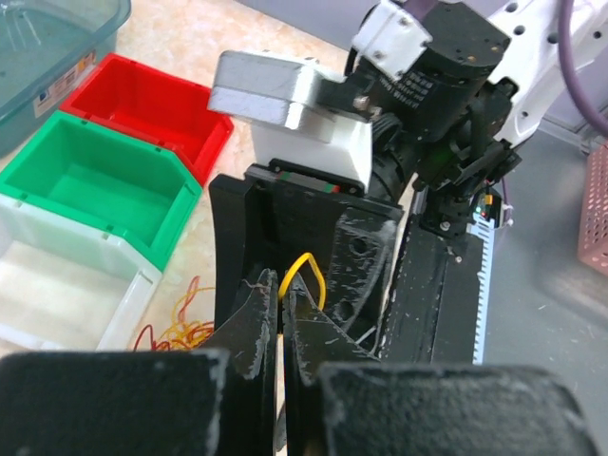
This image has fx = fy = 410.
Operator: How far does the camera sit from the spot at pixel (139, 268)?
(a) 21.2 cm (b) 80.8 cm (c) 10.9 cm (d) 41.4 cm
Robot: d
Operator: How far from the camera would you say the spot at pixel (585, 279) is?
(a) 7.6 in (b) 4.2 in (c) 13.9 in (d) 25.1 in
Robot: d
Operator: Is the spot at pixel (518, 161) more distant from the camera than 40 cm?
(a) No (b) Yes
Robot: b
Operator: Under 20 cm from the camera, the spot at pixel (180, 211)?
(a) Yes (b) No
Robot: b
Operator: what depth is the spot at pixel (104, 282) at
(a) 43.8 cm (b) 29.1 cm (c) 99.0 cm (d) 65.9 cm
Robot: a
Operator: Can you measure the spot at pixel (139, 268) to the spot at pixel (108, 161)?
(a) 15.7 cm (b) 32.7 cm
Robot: a
